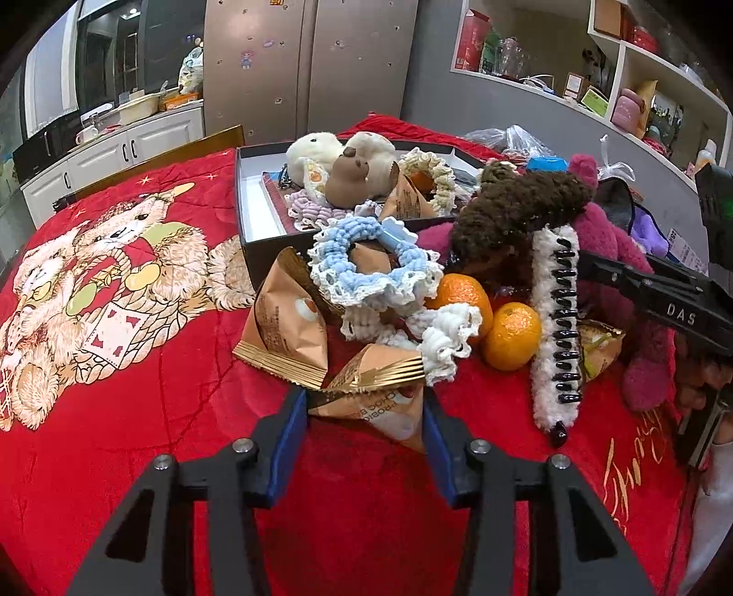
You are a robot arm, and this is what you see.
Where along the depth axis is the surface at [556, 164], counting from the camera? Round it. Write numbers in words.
thirty-eight centimetres
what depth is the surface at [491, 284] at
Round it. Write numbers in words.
nineteen centimetres
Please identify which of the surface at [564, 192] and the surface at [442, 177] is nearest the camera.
the surface at [564, 192]
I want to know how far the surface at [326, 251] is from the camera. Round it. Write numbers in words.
thirteen centimetres
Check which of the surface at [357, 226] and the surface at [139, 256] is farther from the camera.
the surface at [139, 256]
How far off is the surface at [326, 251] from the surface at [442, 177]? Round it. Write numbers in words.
fourteen centimetres
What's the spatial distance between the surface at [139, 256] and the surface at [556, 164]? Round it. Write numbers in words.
sixty-five centimetres
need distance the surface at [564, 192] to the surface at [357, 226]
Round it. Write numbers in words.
fourteen centimetres
